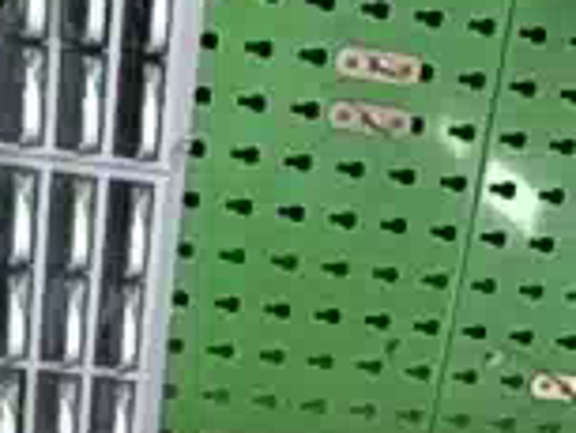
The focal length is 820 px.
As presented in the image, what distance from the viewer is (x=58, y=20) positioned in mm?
598

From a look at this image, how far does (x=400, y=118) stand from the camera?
768 mm

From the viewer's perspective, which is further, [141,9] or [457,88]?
[457,88]

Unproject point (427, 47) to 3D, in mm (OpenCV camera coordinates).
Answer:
(131, -159, 750)

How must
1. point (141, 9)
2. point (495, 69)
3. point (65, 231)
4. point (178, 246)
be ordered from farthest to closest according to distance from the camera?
point (178, 246) > point (495, 69) > point (65, 231) > point (141, 9)

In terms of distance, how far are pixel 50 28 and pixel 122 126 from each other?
0.086 m

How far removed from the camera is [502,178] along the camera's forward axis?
30.78 inches

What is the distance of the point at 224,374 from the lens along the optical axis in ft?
2.756

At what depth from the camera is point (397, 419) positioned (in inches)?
33.52

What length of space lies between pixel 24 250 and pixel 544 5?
1.651 ft

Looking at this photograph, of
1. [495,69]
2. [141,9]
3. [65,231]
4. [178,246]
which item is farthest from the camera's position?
[178,246]

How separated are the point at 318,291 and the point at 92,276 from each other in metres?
0.250

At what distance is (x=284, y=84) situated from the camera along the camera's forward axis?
2.500ft

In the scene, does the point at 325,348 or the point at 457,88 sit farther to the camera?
the point at 325,348

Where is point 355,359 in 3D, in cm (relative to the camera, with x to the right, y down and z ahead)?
(7.0, 14.6, 83.5)

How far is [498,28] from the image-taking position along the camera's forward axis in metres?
0.743

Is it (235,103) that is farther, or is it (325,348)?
(325,348)

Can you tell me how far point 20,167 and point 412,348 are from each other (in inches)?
16.57

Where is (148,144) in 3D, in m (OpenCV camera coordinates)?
(-0.103, -0.054, 0.617)

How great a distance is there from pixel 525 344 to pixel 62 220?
18.74 inches

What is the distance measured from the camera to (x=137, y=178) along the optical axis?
629mm

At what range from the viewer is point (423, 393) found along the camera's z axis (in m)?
0.844

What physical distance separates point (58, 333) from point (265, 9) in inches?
13.17
